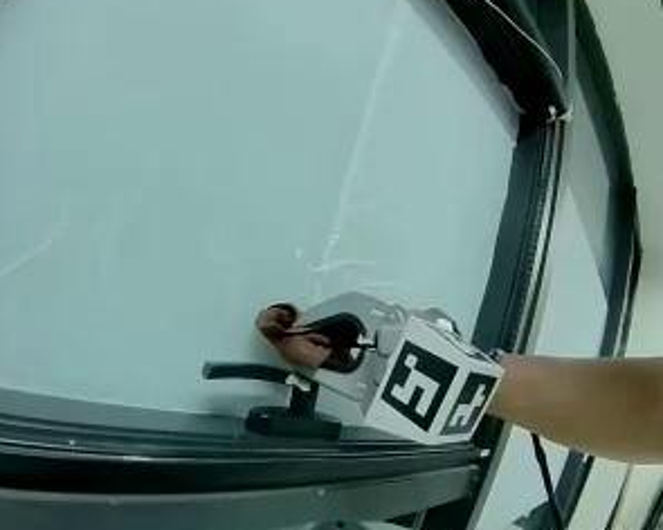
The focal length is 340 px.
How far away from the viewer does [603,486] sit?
1901mm

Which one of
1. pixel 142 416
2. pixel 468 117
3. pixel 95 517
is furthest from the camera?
pixel 468 117

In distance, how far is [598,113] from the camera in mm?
1553

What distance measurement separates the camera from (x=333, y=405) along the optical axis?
409 millimetres

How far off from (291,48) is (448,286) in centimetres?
41.9

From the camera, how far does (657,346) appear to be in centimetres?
217.9

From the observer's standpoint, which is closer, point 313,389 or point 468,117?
point 313,389

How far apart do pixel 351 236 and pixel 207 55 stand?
25.4cm

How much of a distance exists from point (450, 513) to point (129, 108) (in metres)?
0.808

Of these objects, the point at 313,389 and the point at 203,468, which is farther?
the point at 313,389

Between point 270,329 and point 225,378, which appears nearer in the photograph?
point 225,378

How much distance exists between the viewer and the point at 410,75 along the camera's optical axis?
50.3 cm

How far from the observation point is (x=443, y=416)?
0.200 m

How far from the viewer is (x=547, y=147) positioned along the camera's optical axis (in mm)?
688

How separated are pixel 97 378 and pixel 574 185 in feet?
4.698

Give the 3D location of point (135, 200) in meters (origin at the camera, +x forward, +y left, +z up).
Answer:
(0.284, 0.169, 0.062)

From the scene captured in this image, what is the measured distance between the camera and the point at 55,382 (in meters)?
0.232

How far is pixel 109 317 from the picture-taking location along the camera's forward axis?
0.871 ft

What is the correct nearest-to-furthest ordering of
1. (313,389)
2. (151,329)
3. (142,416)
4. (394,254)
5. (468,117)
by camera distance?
1. (142,416)
2. (151,329)
3. (313,389)
4. (394,254)
5. (468,117)

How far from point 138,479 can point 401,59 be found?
0.600 metres

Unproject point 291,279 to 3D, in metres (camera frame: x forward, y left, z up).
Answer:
(0.378, 0.045, -0.015)

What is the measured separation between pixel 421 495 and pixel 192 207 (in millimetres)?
500

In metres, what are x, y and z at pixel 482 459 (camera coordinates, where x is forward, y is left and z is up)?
(0.547, -0.297, -0.364)
